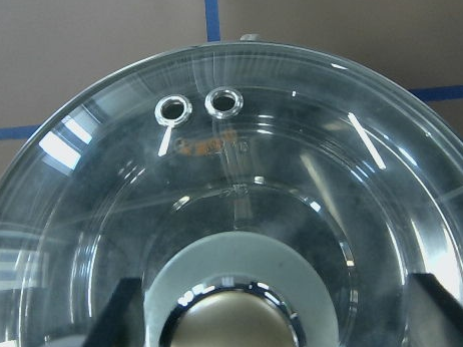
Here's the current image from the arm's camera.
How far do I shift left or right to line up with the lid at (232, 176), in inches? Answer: 0.6in to the left to line up with the lid at (232, 176).
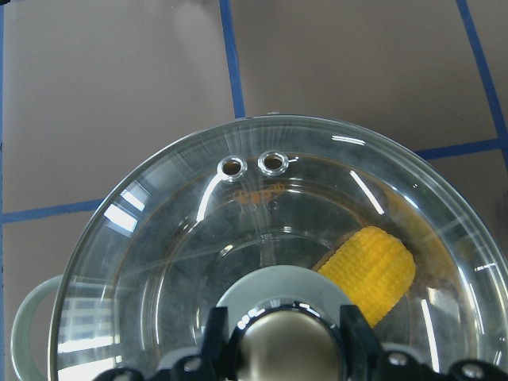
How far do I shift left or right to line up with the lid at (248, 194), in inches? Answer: 0.7in to the left to line up with the lid at (248, 194).
